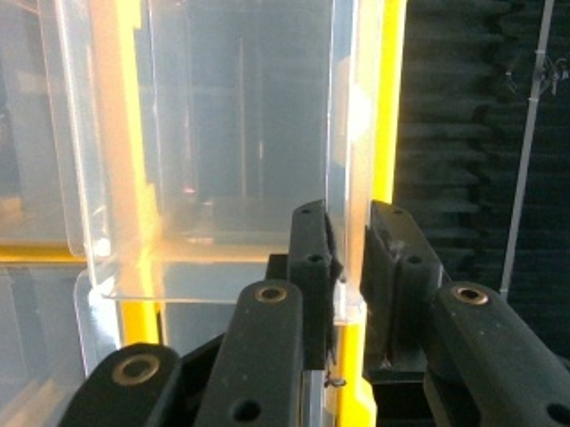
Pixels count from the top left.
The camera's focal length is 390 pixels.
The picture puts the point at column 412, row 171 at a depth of 205 centimeters.
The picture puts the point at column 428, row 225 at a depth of 212 centimeters.
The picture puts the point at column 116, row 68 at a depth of 13 centimeters.
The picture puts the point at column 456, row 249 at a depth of 216 centimeters.
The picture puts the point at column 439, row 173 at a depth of 205 centimeters.
